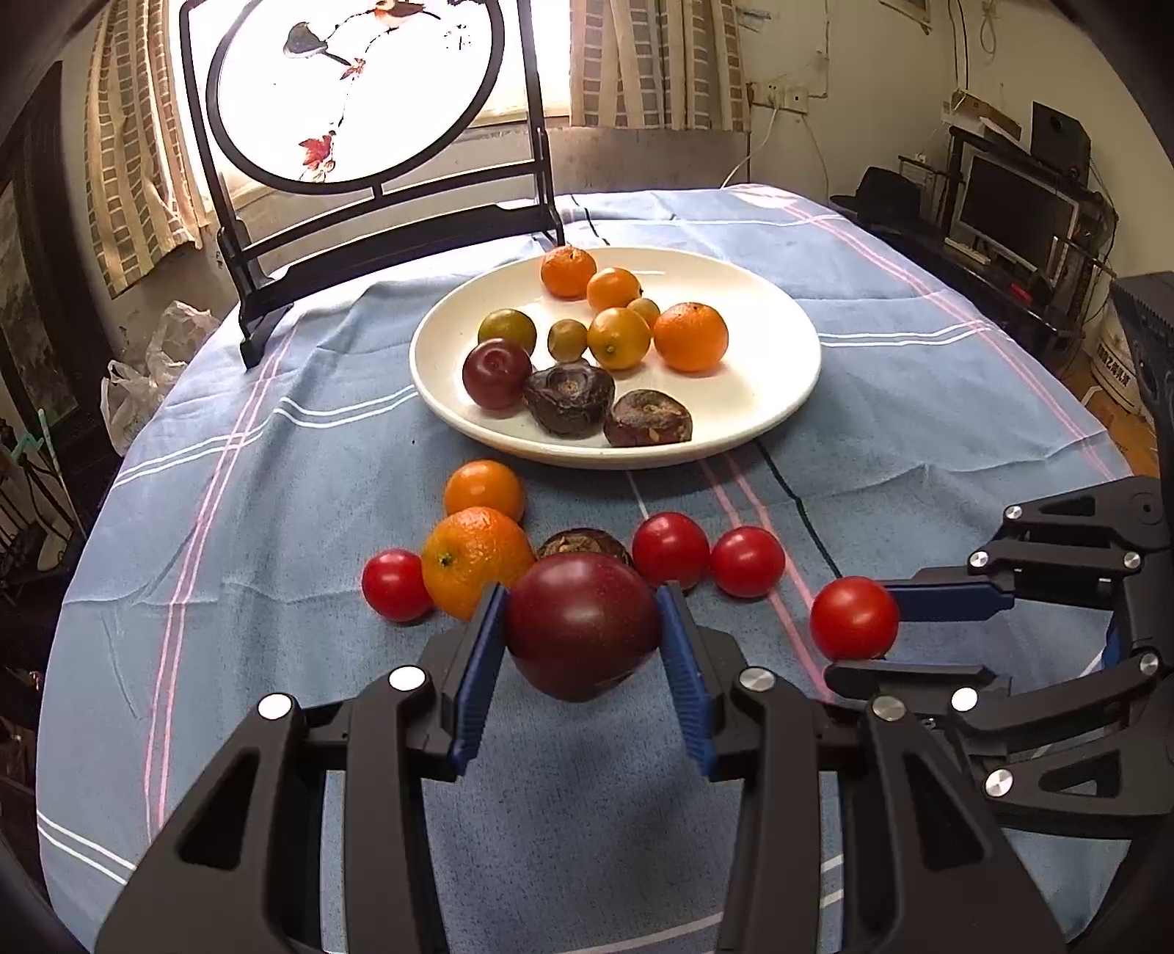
- If you stood facing the lens, would the red tomato at column 853, row 610 be on your right compared to the dark fruit at column 580, row 614?
- no
- Suppose another picture is butted against this photo's right edge. Is the red tomato at column 853, row 610 nearer that shared border than the opposite edge?
- yes
